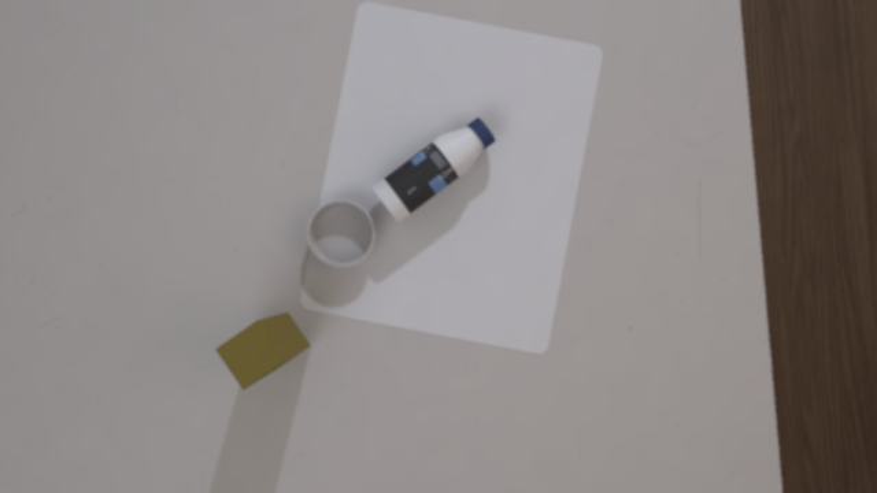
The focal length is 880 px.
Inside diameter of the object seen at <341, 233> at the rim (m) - 0.06 m
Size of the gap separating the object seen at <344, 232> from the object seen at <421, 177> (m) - 0.02 m
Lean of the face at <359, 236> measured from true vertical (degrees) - 90 deg
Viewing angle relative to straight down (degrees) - 2 deg
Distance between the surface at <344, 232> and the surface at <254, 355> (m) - 0.20 m
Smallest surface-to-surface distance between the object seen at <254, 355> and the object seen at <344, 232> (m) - 0.06 m
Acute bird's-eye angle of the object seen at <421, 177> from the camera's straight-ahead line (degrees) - 49 deg
